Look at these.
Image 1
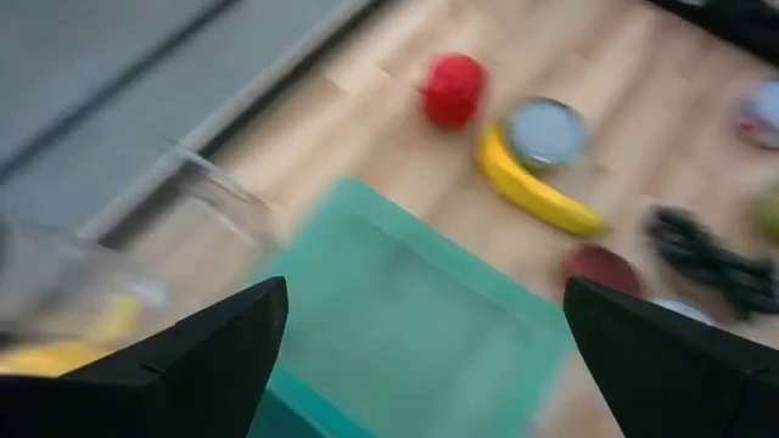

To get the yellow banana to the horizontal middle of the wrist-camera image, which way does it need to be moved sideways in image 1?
left
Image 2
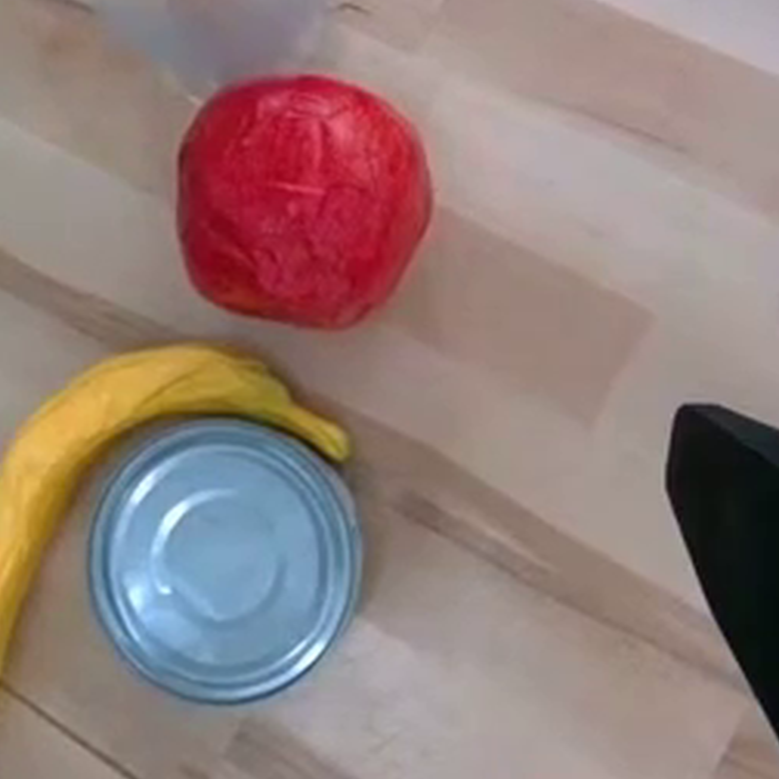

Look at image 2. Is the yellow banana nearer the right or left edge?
left
